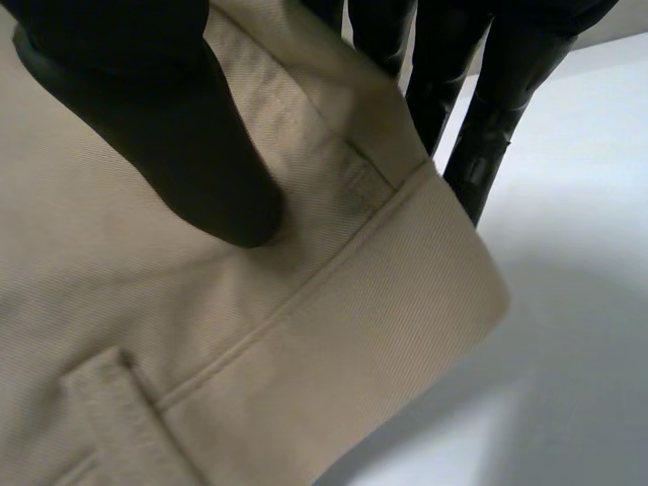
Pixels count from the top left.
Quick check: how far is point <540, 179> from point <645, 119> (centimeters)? approximately 9.9 cm
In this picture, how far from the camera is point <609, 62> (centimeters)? approximately 42.9 cm
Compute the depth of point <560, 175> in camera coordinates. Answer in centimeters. approximately 31.8 cm
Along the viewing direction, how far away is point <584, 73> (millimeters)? approximately 424 mm
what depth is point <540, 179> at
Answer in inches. approximately 12.8 in
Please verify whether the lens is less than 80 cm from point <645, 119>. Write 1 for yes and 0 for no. 1
